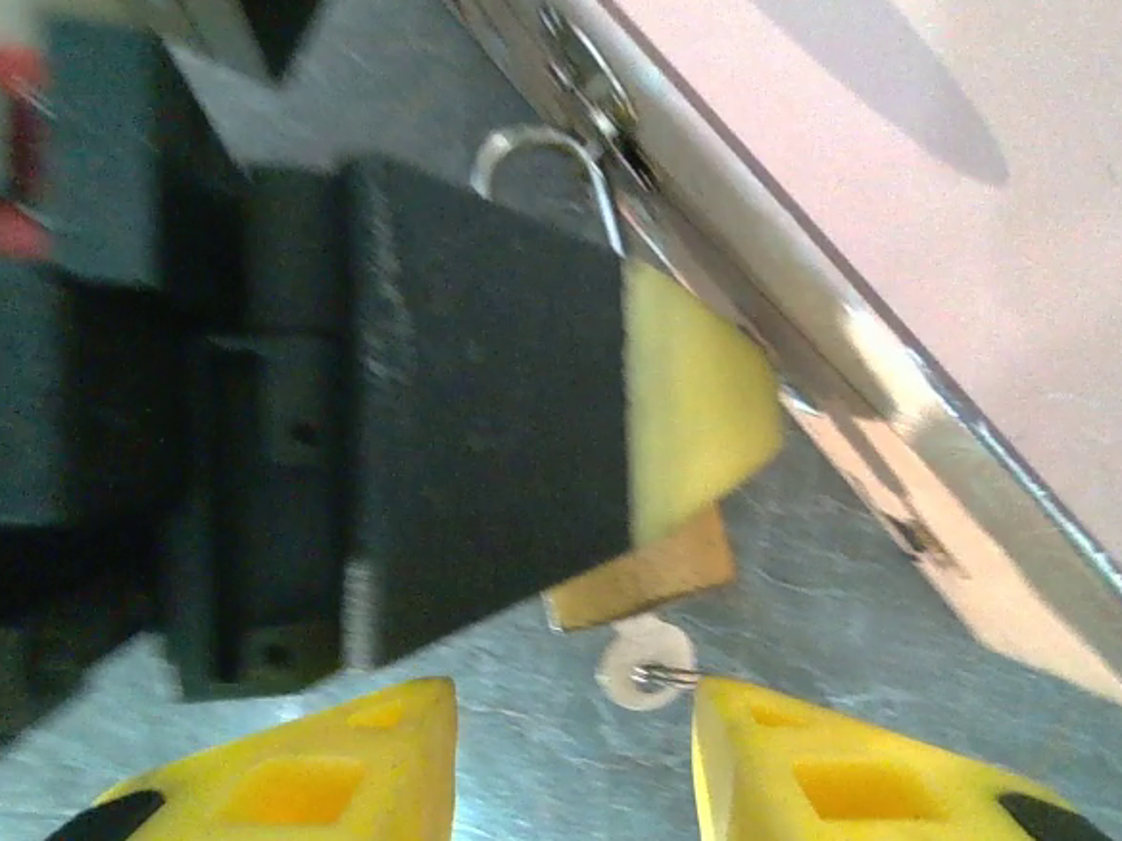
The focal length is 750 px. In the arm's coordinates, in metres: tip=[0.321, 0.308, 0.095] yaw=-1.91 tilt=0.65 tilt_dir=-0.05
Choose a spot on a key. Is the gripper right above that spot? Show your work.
Key: pixel (638, 663)
Spot straight below the gripper: (648, 647)
Error right in the image ≈ -0.002 m
Error up in the image ≈ -0.004 m
Image right, in the arm's axes = (cos(yaw), sin(yaw)) = (cos(-1.91), sin(-1.91)) = (-0.333, -0.943)
Image up, in the arm's axes = (-sin(yaw), cos(yaw)) = (0.943, -0.333)
Move = error right * image right + error up * image up = -0.002 * (-0.333, -0.943) + (-0.004) * (0.943, -0.333) = (-0.003, 0.003) m
Goal = tip + move = (0.321, 0.308) + (-0.003, 0.003) = (0.318, 0.311) m
Length of the move = sqrt((-0.003)^2 + 0.003^2) = 0.004 m
Lined up (within 0.02 m)? 0.004 < 0.02, so yes
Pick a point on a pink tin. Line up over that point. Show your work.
Pink tin: pixel (951, 210)
Spot straight below the gripper: (648, 647)
Error right in the image ≈ 0.045 m
Error up in the image ≈ 0.057 m
Image right, in the arm's axes = (cos(yaw), sin(yaw)) = (cos(-1.91), sin(-1.91)) = (-0.333, -0.943)
Image up, in the arm's axes = (-sin(yaw), cos(yaw)) = (0.943, -0.333)
Move = error right * image right + error up * image up = 0.045 * (-0.333, -0.943) + 0.057 * (0.943, -0.333) = (0.039, -0.061) m
Goal = tip + move = (0.321, 0.308) + (0.039, -0.061) = (0.360, 0.247) m
Length of the move = sqrt(0.039^2 + (-0.061)^2) = 0.072 m
Lined up before moving (within 0.02 m)? 0.072 >= 0.02, so no
